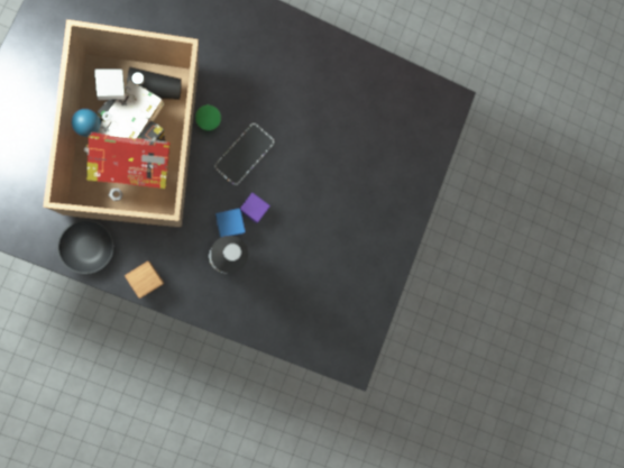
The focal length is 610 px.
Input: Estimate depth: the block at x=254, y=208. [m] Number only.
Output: 1.39
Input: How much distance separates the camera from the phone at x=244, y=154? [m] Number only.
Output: 1.43
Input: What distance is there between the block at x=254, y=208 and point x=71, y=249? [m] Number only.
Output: 0.41
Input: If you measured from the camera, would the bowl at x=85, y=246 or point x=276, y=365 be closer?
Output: bowl at x=85, y=246
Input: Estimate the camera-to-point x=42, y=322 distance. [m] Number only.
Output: 1.94
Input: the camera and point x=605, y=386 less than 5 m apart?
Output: yes
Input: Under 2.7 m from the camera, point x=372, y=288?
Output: yes
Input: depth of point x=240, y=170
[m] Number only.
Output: 1.43
